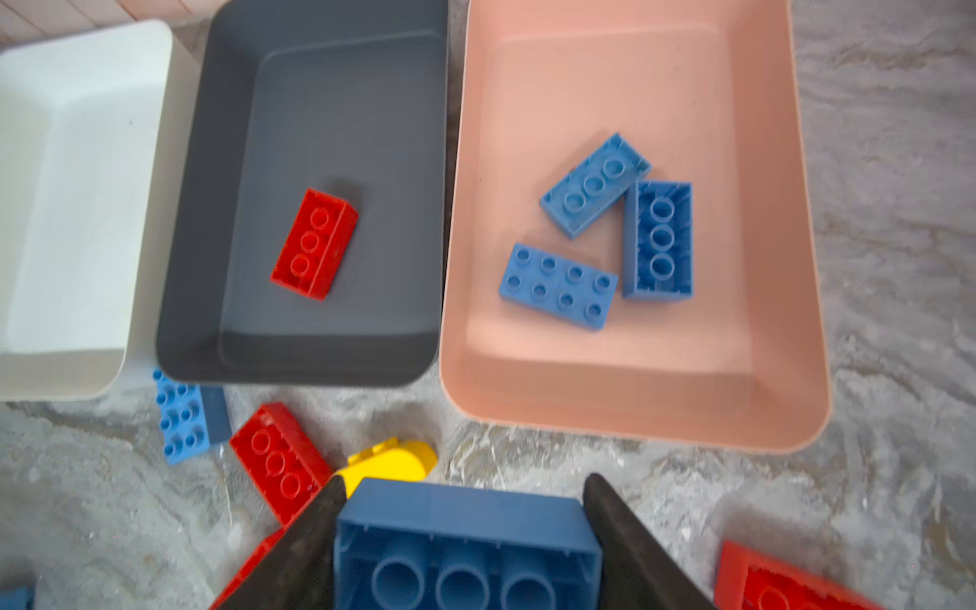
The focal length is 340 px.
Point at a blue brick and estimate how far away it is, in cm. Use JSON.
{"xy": [435, 547], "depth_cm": 8.1}
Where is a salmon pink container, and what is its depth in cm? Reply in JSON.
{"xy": [706, 369], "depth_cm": 20.1}
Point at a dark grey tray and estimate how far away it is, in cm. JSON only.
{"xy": [323, 98], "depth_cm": 27.7}
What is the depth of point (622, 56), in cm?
24.5
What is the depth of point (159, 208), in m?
0.24
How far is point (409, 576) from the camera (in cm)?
8.2
